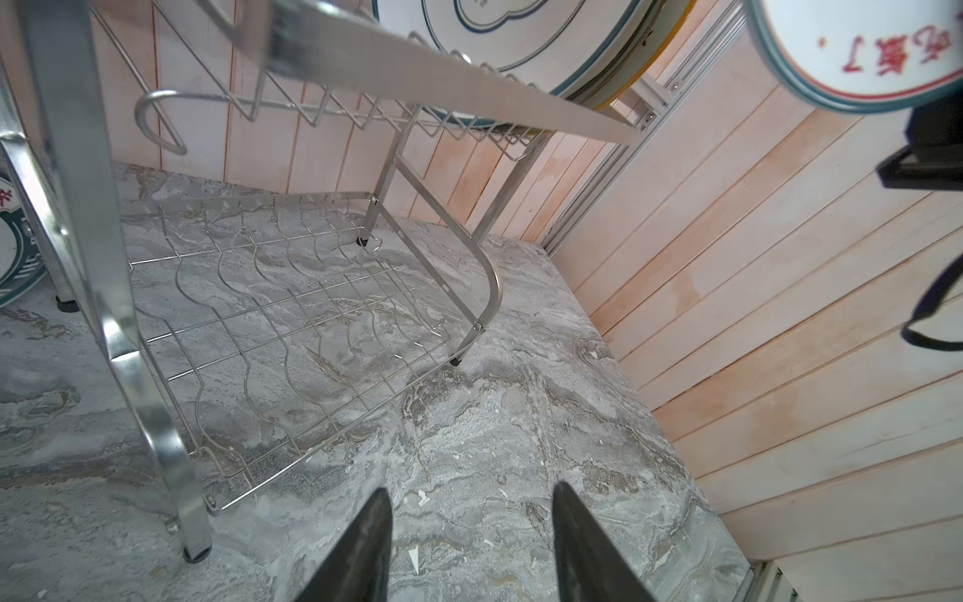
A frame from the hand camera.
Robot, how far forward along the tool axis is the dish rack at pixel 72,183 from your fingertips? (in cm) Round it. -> Approx. 4 cm.
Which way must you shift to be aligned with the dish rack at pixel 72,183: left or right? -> Left.
